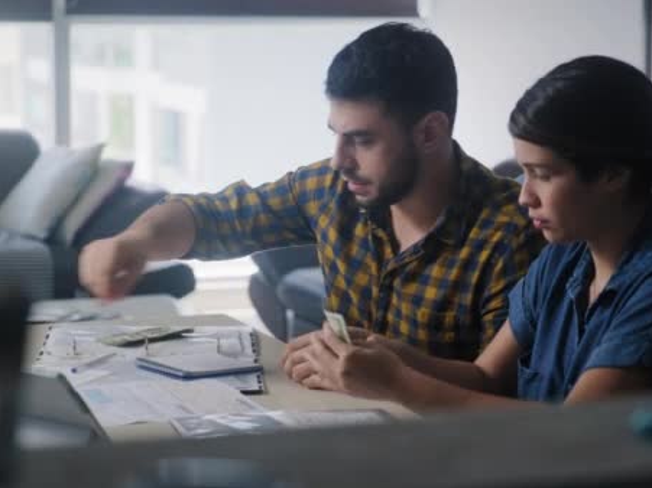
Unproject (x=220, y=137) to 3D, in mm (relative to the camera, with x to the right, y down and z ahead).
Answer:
(-495, -499, 6183)

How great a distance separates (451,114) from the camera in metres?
2.46

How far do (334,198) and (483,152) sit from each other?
10.1 feet

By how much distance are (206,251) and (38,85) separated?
11.7 feet

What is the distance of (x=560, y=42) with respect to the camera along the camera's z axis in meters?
4.60

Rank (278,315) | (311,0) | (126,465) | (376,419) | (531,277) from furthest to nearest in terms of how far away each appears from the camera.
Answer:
(311,0) > (278,315) > (531,277) > (376,419) > (126,465)

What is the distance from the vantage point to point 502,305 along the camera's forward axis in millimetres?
2224

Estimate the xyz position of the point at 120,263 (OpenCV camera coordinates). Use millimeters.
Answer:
(-359, 34, 2309)

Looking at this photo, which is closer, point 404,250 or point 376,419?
point 376,419

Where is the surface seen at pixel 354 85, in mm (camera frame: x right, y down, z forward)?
(52, -287, 2378)

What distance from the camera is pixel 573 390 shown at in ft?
5.76

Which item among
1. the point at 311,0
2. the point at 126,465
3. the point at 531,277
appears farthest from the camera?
the point at 311,0

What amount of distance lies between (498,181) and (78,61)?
12.5 ft

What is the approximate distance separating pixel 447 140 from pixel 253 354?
22.2 inches

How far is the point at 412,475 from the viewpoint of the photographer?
25.7 inches

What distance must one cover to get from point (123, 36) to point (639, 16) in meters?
2.86

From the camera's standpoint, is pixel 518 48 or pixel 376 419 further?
pixel 518 48

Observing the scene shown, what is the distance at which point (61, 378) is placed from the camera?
6.37ft

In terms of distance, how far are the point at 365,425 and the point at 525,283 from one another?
1352 mm

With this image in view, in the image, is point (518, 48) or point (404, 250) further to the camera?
point (518, 48)

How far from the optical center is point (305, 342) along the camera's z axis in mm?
2072

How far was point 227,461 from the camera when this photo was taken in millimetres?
663

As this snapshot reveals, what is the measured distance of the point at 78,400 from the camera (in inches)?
73.9
